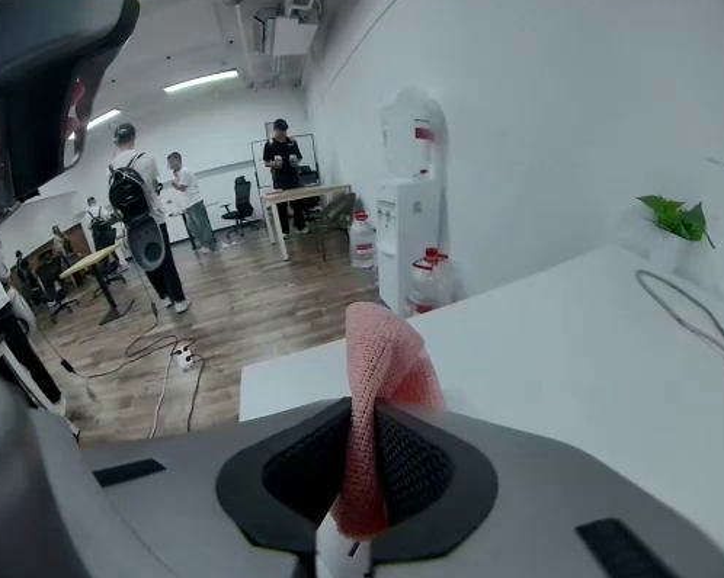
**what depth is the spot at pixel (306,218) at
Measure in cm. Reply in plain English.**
Looks like 359 centimeters.

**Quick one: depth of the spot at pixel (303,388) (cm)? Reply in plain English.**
17 centimeters from the camera.

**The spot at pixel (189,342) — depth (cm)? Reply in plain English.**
It's roughly 139 centimeters from the lens.

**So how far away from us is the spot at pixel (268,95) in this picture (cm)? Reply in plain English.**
342 centimeters or so.

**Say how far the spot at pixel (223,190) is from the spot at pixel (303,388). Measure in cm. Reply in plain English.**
Around 528 centimeters.

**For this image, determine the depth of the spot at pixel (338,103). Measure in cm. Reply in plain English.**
Roughly 224 centimeters.

